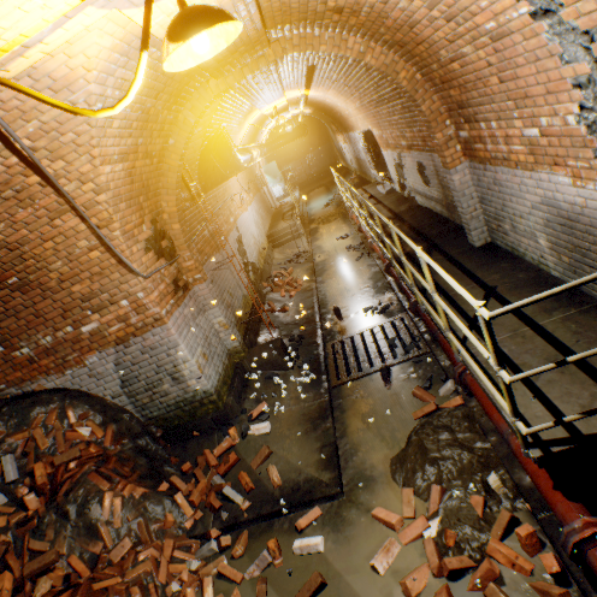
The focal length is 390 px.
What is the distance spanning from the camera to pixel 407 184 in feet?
32.1

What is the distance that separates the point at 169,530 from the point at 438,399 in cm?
374

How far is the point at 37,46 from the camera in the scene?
7.20ft

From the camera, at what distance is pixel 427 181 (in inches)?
306

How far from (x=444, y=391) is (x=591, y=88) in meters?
3.50

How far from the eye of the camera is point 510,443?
355 cm

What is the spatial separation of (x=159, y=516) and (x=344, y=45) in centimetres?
641

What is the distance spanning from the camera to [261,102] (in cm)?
962

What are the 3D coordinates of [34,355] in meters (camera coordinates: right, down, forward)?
(-3.79, 0.82, 5.29)

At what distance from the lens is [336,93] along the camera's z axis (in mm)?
10395

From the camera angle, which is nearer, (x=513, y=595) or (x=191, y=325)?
(x=513, y=595)

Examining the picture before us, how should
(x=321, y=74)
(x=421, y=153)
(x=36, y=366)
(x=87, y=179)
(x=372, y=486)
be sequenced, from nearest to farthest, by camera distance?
(x=87, y=179), (x=372, y=486), (x=36, y=366), (x=421, y=153), (x=321, y=74)

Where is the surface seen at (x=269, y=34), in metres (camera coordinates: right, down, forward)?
(-0.38, -3.28, 4.78)

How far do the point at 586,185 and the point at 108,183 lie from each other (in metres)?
4.47

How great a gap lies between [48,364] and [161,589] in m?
3.34

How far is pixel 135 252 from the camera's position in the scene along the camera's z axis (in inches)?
189

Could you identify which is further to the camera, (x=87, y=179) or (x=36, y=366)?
(x=36, y=366)

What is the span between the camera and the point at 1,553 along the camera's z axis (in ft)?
12.8

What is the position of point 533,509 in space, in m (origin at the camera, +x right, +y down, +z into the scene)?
(1.97, 1.78, 3.36)

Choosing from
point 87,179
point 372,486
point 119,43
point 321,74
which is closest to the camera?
point 119,43

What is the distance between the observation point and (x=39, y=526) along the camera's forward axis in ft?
13.4

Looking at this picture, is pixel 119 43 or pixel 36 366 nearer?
pixel 119 43

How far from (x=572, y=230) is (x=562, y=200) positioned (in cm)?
31
